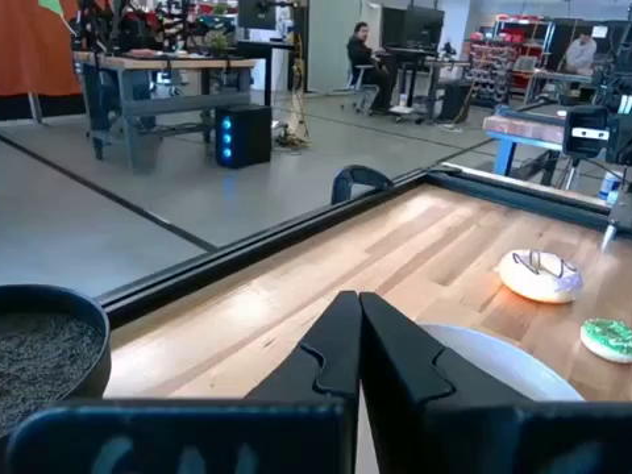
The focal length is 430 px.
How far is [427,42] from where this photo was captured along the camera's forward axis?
552.9 cm

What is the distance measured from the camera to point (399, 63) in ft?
18.790

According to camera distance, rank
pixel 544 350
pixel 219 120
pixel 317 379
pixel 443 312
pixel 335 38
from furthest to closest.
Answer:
pixel 335 38, pixel 219 120, pixel 443 312, pixel 544 350, pixel 317 379

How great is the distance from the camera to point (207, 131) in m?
4.899

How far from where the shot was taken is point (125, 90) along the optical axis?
356.9 cm

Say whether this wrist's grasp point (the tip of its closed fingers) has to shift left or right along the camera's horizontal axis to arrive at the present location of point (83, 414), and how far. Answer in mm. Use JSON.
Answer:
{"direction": "left", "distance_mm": 31}

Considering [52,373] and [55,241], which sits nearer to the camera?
[52,373]

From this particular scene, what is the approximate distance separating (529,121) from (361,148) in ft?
10.740

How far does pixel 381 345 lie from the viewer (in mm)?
80

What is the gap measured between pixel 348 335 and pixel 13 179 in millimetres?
4295

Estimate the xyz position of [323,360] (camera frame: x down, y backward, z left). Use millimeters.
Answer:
(20, -69, -1)

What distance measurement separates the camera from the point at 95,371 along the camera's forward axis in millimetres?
204

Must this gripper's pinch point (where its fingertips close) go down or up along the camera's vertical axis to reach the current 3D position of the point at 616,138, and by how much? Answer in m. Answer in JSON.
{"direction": "up", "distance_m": 0.131}

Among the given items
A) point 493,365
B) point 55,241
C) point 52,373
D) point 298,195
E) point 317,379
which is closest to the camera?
point 317,379

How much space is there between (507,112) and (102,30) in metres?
3.264

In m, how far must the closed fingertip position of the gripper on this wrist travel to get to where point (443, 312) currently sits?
0.336

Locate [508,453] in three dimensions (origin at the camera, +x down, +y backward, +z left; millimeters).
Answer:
(21, -40, -19)

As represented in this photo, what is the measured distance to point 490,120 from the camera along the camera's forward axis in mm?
1815

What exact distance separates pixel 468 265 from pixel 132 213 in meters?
2.940

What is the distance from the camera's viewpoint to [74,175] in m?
3.704

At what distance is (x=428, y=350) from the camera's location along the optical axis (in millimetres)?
73

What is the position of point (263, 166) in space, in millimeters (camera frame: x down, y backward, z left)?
(-708, -4311, 519)

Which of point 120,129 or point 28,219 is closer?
point 28,219

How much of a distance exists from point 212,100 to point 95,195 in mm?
1500

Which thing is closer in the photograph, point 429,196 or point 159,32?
point 429,196

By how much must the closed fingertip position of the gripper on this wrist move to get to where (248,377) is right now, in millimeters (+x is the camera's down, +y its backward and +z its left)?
(88, -219, 65)

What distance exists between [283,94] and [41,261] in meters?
4.115
